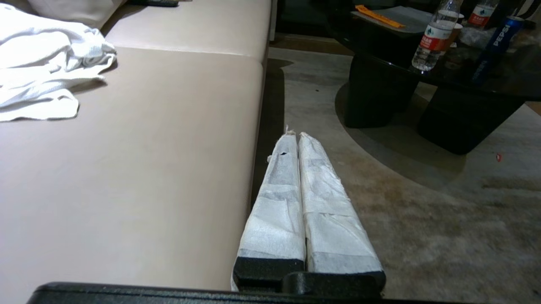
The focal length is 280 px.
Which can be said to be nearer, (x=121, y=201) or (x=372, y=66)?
(x=121, y=201)

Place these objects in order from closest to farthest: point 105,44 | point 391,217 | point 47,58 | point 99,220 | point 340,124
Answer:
point 99,220 → point 47,58 → point 105,44 → point 391,217 → point 340,124

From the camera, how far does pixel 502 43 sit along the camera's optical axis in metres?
0.96

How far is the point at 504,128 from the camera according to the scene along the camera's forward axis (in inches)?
56.09

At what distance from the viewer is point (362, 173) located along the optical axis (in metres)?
1.07

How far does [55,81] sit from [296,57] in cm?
156.2

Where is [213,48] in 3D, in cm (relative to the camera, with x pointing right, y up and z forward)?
(-17.0, 32.1, 81.3)

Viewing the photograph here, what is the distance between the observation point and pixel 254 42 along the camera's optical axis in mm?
881

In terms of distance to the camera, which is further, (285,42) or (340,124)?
(285,42)

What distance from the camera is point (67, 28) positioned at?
59.6cm

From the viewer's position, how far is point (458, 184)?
107.7 cm

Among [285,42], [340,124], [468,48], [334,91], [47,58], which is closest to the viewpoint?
[47,58]

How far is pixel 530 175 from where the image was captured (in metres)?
1.16

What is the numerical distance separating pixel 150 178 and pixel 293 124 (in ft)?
3.07

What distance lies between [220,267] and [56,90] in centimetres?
47.3

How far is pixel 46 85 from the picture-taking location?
50.7cm

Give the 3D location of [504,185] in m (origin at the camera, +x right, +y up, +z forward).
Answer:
(0.950, -0.118, 1.097)

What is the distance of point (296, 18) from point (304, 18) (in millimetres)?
63

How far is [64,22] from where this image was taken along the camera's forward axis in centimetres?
67.4

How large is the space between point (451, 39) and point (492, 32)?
0.34 metres

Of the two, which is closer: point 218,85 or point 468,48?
point 218,85

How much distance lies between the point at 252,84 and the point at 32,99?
43.4 cm

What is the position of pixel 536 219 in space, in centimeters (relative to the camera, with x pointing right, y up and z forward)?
(95.7, -22.9, 97.9)
